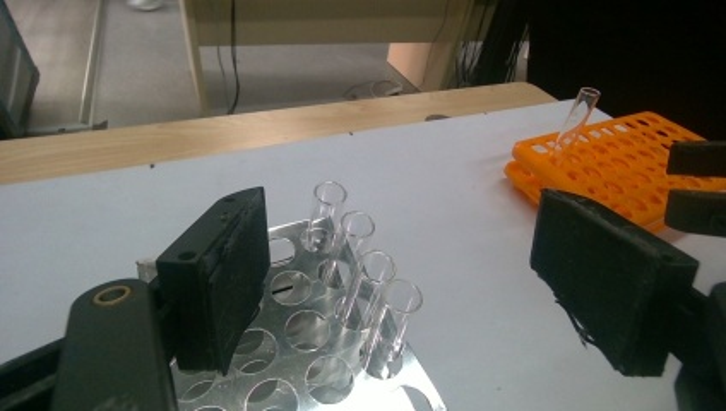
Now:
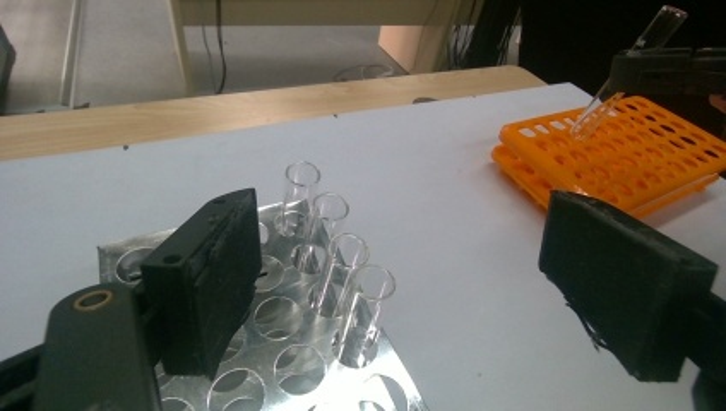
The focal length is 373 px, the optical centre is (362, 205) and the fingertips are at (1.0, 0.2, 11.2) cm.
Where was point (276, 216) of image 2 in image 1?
[302, 233]
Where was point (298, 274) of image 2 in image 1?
[324, 288]
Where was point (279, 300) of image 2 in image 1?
[306, 313]
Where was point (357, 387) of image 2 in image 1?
[383, 397]
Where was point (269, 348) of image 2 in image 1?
[300, 359]
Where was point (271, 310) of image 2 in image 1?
[297, 322]
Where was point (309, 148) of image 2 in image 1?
[327, 165]
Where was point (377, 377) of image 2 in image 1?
[402, 389]
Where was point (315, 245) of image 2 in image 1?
[340, 261]
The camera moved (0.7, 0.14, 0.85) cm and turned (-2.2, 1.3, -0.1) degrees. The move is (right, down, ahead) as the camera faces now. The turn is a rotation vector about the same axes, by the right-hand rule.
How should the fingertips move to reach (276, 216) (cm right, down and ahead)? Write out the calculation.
Same point in image 1: (302, 233)
Lens distortion: small
Corrected for the turn = (302, 233) rotated by (2.2, -1.3, 0.1) degrees = (293, 219)
Disparity in x = 293 - 276 = 17 px
Pixels from centre = 293 - 362 = -69 px
Depth = (focal length * move right - pixels from centre * move ahead) / disparity = (373 * 0.7 - (-69) * 0.85) / 17 = (261.1 - (-58.65)) / 17 = 319.75 / 17 = 18.8 cm
Right of the camera = (x - centre x) * depth / focal length = (276 - 362) * 18.8 / 373 = -4.3 cm
Down from the camera = (y - centre y) * depth / focal length = (216 - 205) * 18.8 / 373 = 0.6 cm
Offset = (right, down, depth) - fingertips = (-4.3, 0.6, 18.8) - (1.0, 0.2, 11.2) = (-5.3, 0.4, 7.6) cm
If I closed now, would that point be between the fingertips? no
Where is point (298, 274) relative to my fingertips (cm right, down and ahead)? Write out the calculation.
Same point in image 1: (324, 288)
Lens distortion: small
Corrected for the turn = (324, 288) rotated by (2.2, -1.3, 0.1) degrees = (316, 273)
Disparity in x = 316 - 298 = 18 px
Pixels from centre = 316 - 362 = -46 px
Depth = (focal length * move right - pixels from centre * move ahead) / disparity = (373 * 0.7 - (-46) * 0.85) / 18 = (261.1 - (-39.1)) / 18 = 300.2 / 18 = 16.7 cm
Right of the camera = (x - centre x) * depth / focal length = (298 - 362) * 16.7 / 373 = -2.9 cm
Down from the camera = (y - centre y) * depth / focal length = (274 - 205) * 16.7 / 373 = 3.1 cm
Offset = (right, down, depth) - fingertips = (-2.9, 3.1, 16.7) - (1.0, 0.2, 11.2) = (-3.9, 2.9, 5.5) cm
If I closed now, would that point be between the fingertips? no
